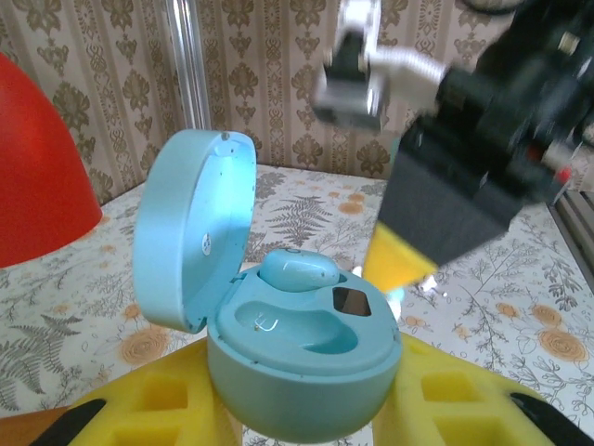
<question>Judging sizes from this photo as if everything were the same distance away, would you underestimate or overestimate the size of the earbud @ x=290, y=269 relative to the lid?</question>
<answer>underestimate</answer>
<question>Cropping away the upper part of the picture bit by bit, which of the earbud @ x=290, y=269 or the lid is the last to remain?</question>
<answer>the earbud</answer>
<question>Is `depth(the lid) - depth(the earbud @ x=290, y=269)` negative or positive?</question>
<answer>negative</answer>
